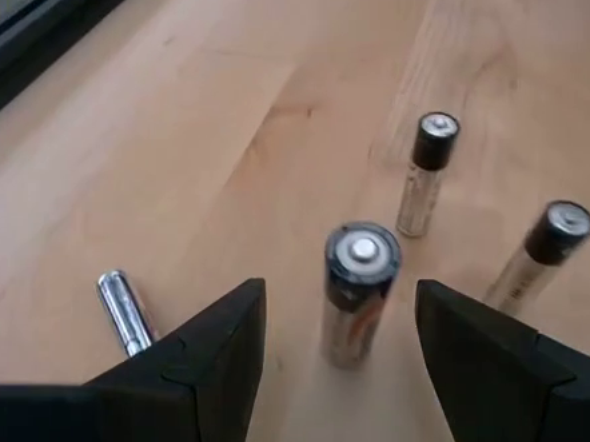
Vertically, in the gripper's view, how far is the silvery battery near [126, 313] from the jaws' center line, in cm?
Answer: down by 0.8
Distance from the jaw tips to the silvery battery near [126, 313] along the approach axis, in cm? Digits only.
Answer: 0.6
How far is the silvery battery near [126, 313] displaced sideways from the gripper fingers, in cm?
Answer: left by 6.0
